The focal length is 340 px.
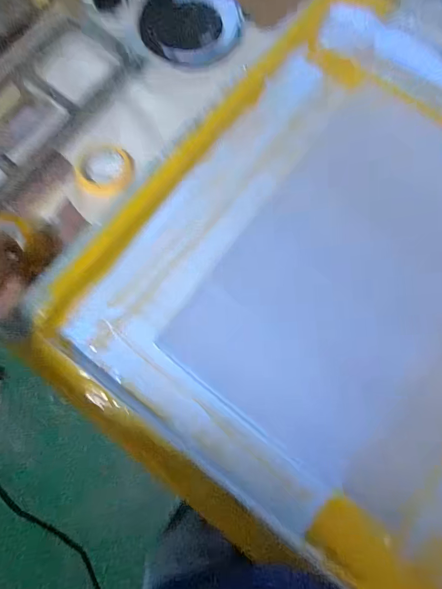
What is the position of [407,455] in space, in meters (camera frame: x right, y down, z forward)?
(0.281, 0.243, 0.506)

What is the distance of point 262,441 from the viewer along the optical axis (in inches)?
19.42

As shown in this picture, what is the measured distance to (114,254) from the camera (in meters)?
0.51

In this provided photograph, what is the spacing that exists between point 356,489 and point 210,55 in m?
0.84

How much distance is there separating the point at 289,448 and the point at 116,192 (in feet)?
1.79

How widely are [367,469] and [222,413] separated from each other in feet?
0.82

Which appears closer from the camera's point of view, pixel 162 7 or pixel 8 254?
pixel 8 254

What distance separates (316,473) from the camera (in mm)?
554

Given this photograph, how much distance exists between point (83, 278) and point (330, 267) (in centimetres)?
41.5

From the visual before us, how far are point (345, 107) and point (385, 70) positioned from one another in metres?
0.19

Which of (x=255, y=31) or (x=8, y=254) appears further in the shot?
(x=255, y=31)

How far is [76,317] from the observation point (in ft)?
1.59

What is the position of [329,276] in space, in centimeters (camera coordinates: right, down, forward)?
(19.8, -3.3, 61.0)

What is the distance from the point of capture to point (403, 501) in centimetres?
48.8

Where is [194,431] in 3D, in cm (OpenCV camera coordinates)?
(-3.7, 19.5, 47.8)

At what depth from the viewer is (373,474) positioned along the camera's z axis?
0.52 meters

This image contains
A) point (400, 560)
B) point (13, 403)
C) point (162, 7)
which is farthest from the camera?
point (162, 7)

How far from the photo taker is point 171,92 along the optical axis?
676mm

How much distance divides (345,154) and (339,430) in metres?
0.47

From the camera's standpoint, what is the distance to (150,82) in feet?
2.22

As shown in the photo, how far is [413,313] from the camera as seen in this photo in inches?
21.08

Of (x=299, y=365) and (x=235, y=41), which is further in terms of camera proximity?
(x=235, y=41)

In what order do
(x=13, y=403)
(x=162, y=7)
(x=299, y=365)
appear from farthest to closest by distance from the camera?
(x=162, y=7) > (x=299, y=365) > (x=13, y=403)
